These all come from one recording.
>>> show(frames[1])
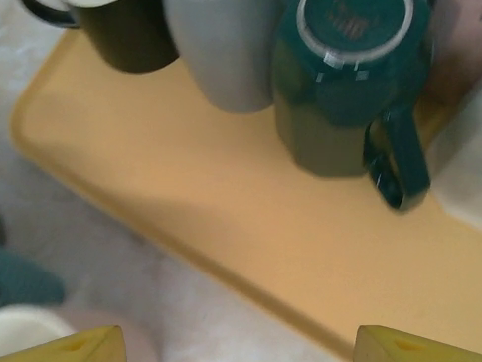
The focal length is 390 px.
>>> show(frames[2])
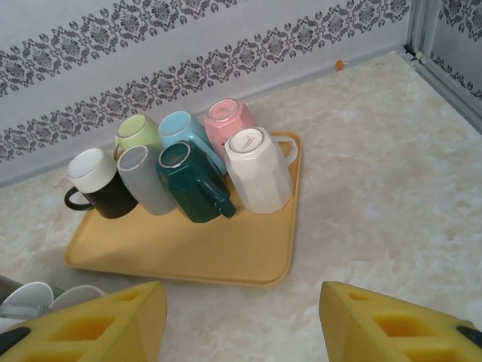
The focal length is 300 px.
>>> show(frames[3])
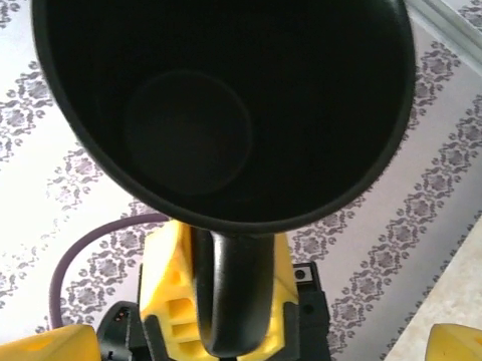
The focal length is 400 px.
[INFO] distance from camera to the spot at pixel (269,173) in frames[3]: 0.14 m
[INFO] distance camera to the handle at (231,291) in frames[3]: 0.10 m
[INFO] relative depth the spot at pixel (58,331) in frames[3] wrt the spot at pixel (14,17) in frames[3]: -0.60 m
